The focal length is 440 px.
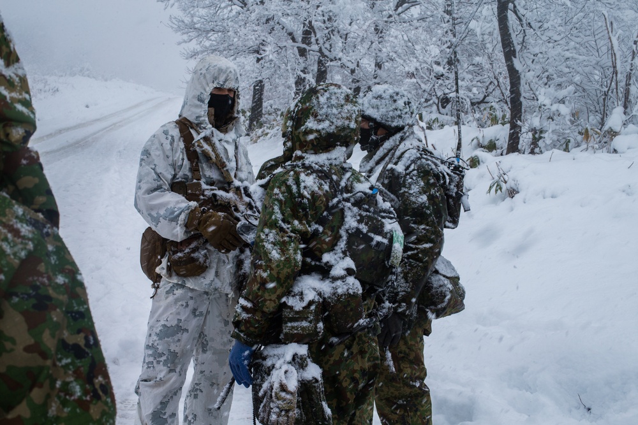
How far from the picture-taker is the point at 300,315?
5.57ft

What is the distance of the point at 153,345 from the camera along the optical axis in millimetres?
2164

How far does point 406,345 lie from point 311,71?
14.3 metres

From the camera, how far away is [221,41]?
14.4 meters

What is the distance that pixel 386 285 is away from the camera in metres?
2.10

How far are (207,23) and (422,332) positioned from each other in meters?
14.3

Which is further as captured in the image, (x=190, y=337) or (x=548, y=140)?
(x=548, y=140)

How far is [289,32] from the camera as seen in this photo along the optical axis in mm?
13898

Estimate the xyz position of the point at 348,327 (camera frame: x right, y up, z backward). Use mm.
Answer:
(121, -471, -1787)

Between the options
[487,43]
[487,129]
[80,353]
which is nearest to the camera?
[80,353]

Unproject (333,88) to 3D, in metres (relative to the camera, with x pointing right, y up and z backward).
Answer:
(0.06, 0.54, -1.89)

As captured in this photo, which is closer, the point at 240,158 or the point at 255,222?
the point at 255,222

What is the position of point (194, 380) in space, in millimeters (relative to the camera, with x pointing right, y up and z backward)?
(-677, -911, -2377)

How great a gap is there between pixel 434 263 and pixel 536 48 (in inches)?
306

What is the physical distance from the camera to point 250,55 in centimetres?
1484

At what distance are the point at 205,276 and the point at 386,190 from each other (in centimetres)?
104

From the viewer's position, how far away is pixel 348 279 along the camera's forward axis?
1.78 metres

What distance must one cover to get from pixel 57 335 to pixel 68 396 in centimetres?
11

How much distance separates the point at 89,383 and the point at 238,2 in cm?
1535

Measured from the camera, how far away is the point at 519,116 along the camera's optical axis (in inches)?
290

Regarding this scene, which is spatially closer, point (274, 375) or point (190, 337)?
point (274, 375)

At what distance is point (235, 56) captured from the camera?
14609mm

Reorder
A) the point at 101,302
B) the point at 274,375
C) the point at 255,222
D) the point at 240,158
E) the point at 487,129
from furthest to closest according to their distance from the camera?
the point at 487,129 > the point at 101,302 > the point at 240,158 > the point at 255,222 > the point at 274,375
